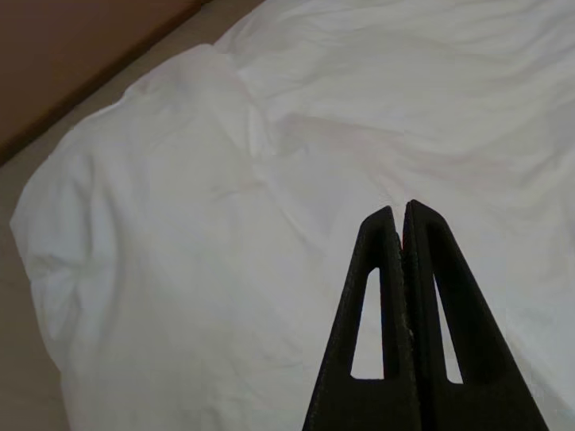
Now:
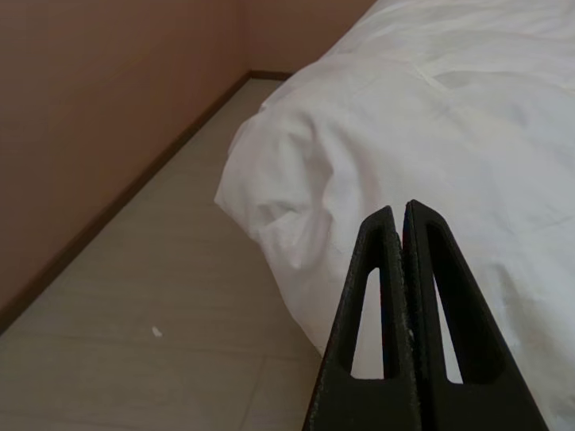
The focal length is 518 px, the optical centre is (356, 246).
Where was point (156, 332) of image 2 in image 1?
hidden
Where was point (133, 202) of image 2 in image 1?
[63, 118]
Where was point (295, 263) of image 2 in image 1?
[52, 332]
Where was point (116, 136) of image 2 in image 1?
[45, 46]
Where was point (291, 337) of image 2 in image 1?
hidden
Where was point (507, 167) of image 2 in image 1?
[260, 292]
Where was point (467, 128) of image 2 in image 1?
[241, 228]
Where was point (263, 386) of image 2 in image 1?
hidden
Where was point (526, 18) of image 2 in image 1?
[472, 14]
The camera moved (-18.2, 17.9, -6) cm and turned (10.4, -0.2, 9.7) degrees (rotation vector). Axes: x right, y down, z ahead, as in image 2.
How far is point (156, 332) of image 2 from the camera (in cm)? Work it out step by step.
Match in image 1: hidden, so can't triangulate
Depth by eye ≈ 108.4 cm
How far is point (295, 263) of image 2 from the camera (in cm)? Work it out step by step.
Match in image 1: (52, 332)
Lens distortion: small
With the camera's turn undone = (52, 332) rotated by (-10.4, 0.2, -9.7) degrees = (65, 486)
Shift in x = 65 − 295 = -230 px
Pixels from centre = 65 − 356 = -291 px
Depth = (focal length × move right − pixels from centre × move ahead) / shift = (518 × (-18.2) − (-291) × (-6)) / (-230) = (-9427.6 − 1746) / (-230) = -11173.6 / (-230) = 48.6 cm
